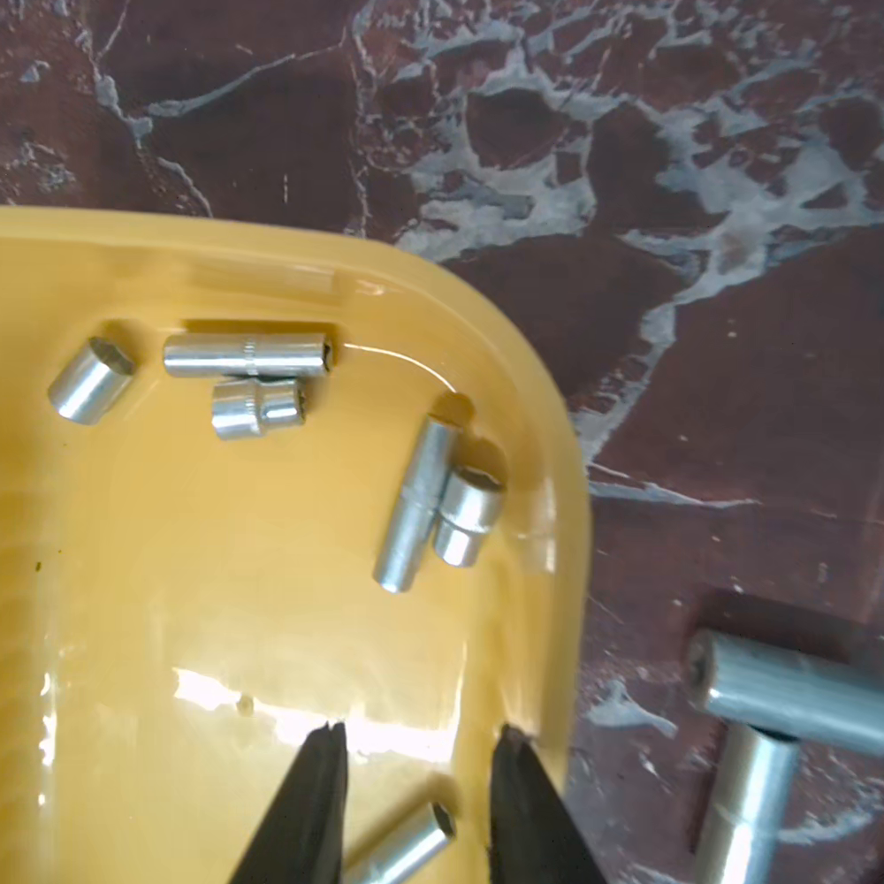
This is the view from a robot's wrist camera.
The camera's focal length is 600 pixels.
<question>Relative to the slim steel socket at pixel 806,697, does the gripper go away from or toward it when sliding slightly left in the camera's view? Format: JSON</question>
<answer>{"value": "away from"}</answer>
<question>Which direction, right or left as seen by the camera, moves the slim steel socket at pixel 806,697 horizontally farther from the short steel socket at pixel 93,380? Format: JSON</question>
<answer>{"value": "right"}</answer>
<question>To set a sponge in the same half of the image as the short steel socket at pixel 93,380, should the robot put it in the right or left half? Format: JSON</question>
<answer>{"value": "left"}</answer>
<question>If this photo were flipped upside down, would the short steel socket at pixel 93,380 appear below the slim steel socket at pixel 806,697? Format: JSON</question>
<answer>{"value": "yes"}</answer>
<question>If the gripper ignored the item closer to the image's top edge, which of the short steel socket at pixel 93,380 or the slim steel socket at pixel 806,697 would it pick? Format: JSON</question>
<answer>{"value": "the slim steel socket"}</answer>
